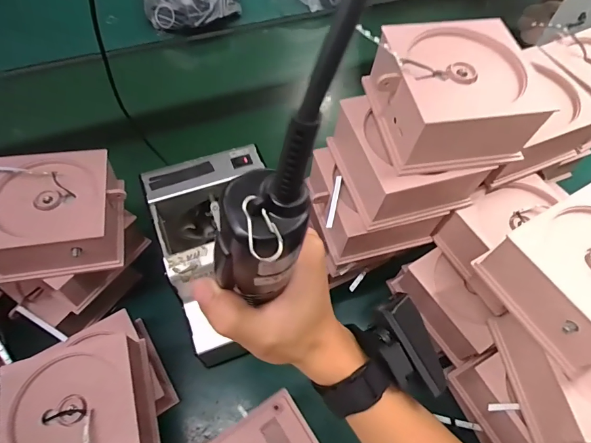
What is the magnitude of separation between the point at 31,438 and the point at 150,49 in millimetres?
775

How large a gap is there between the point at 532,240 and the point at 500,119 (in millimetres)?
94

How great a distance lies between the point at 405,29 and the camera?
307 mm

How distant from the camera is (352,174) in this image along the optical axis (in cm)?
36.0

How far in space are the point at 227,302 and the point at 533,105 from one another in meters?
0.25

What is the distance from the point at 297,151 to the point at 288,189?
2.0 centimetres

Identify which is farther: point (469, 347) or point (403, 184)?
point (469, 347)

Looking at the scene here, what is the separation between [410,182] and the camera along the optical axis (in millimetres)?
302

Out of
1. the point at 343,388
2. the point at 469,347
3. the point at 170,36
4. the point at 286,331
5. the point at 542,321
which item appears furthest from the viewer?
the point at 170,36

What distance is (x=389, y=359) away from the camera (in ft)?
0.86

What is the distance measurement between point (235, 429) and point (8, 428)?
18.5 cm

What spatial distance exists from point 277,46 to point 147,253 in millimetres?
571

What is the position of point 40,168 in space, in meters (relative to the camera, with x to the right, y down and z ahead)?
(-0.245, -0.050, 0.363)

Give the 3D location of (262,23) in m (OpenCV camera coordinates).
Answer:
(-0.069, -0.405, 0.784)

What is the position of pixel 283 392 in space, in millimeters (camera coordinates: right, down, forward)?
(-12, 170, 372)

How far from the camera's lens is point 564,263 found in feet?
0.92

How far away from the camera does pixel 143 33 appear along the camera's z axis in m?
0.87

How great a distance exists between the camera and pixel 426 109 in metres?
0.26

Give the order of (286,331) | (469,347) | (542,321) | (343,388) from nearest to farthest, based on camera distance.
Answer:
(286,331)
(343,388)
(542,321)
(469,347)

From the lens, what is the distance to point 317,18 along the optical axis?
840 mm

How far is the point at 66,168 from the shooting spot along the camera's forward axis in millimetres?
366

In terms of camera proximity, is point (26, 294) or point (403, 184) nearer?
point (403, 184)

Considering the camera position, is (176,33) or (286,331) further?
(176,33)
